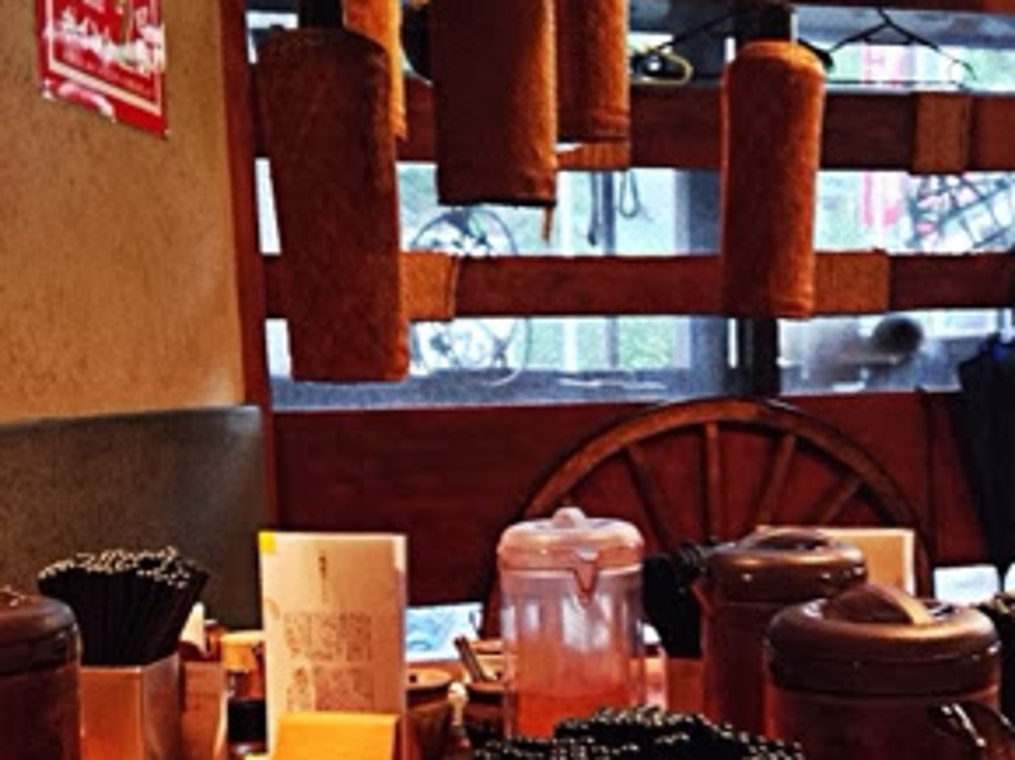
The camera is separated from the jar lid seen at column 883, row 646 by 108.3 centimeters.
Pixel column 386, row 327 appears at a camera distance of 97.4 centimeters.
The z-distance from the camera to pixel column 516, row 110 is 97.1 centimeters.
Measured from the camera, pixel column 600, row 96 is 109.6 centimeters away.
